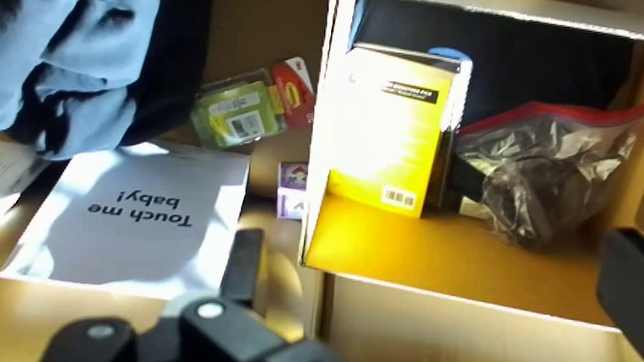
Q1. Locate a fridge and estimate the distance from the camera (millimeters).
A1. I don't see the fridge anywhere in the frame.

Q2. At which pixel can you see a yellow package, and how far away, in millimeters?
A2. (386, 134), 823 mm

